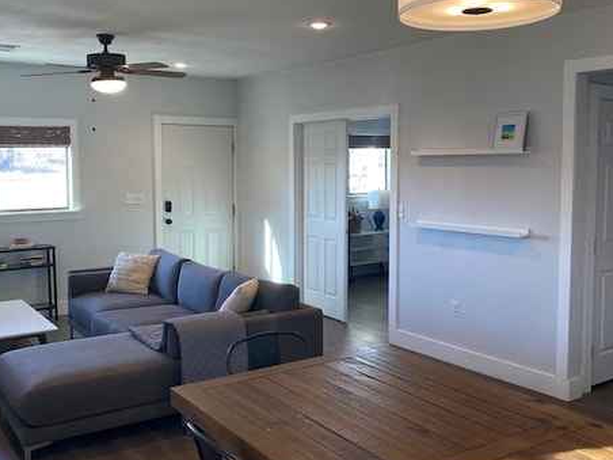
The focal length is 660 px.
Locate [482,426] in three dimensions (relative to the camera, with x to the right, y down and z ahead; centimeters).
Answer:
(54, 60, 205)

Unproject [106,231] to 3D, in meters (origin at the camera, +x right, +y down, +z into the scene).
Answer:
(-2.10, 0.01, 6.96)

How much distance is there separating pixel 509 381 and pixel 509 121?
1802 mm

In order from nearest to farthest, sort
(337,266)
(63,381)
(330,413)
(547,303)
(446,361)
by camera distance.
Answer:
(330,413)
(63,381)
(547,303)
(446,361)
(337,266)

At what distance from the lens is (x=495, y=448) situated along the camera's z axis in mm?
1892

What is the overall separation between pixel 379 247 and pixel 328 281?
224 centimetres

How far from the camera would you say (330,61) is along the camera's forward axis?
240 inches

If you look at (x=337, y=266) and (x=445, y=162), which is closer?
(x=445, y=162)

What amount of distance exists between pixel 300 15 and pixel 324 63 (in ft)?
6.61

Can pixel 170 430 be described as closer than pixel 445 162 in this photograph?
Yes

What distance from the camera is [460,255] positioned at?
4.94 m

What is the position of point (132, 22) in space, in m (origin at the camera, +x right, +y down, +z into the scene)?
(-1.16, -1.39, 4.39)

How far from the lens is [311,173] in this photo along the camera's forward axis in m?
6.69

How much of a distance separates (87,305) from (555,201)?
140 inches

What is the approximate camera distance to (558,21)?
4.12 metres

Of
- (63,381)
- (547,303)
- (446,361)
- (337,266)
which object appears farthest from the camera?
(337,266)

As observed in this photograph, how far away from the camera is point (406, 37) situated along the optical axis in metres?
4.90

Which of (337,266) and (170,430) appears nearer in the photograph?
(170,430)

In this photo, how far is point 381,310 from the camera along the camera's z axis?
690cm

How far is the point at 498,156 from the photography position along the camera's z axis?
4.56 meters

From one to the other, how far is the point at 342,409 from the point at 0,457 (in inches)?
89.0

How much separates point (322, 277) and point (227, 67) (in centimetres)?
231

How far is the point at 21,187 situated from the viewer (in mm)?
6591
